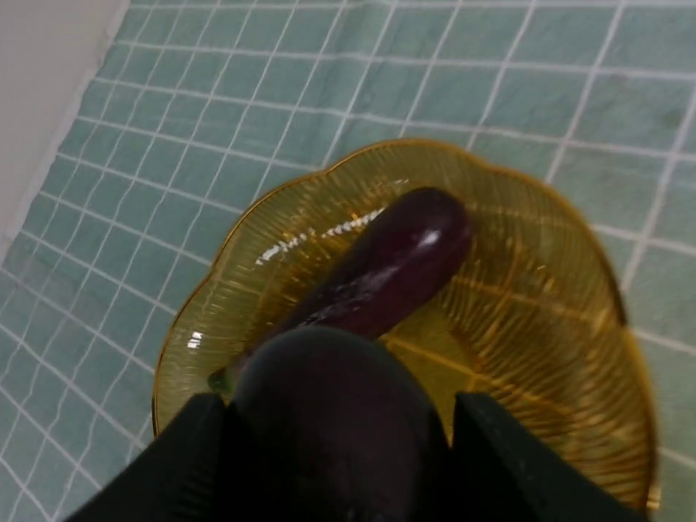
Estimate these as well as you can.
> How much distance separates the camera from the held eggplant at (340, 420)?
Depth: 96 mm.
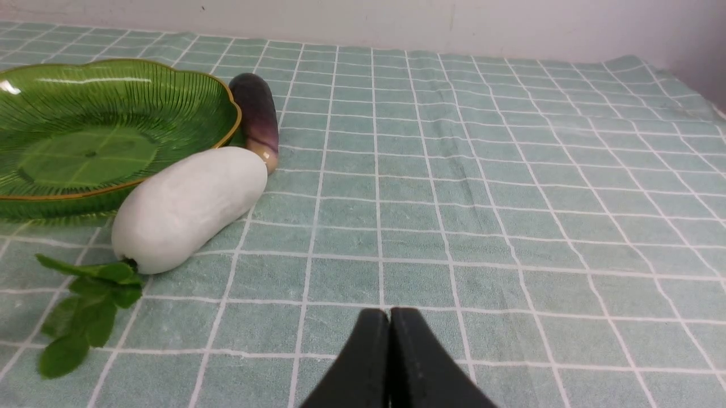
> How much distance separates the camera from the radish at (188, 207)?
Depth: 312 mm.
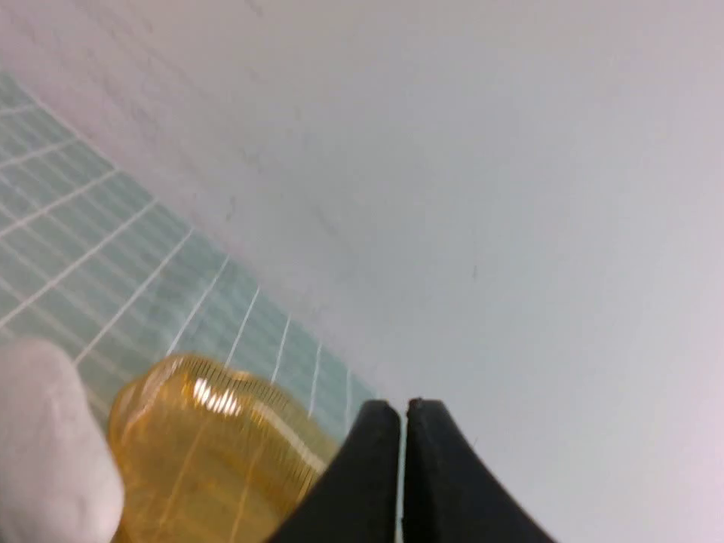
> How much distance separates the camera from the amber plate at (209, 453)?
Depth: 433 mm.
